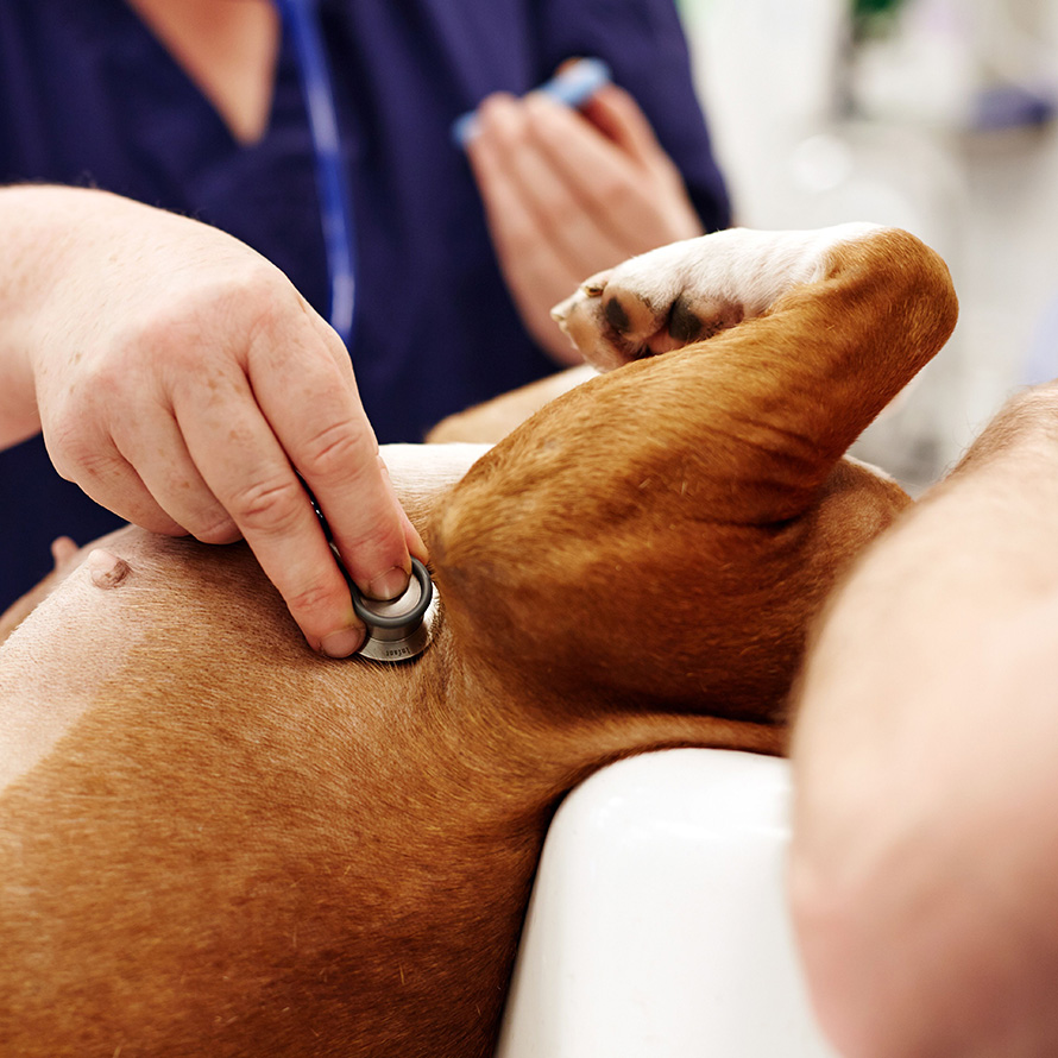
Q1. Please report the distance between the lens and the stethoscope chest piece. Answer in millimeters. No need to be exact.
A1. Around 486 millimeters.

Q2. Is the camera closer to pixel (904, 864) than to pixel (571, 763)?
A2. Yes.

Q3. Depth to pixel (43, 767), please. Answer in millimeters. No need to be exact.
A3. Around 456 millimeters.

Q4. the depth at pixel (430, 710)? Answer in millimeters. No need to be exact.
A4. Around 484 millimeters.

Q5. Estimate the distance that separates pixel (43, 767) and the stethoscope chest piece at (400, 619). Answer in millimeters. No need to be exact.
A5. Around 120 millimeters.

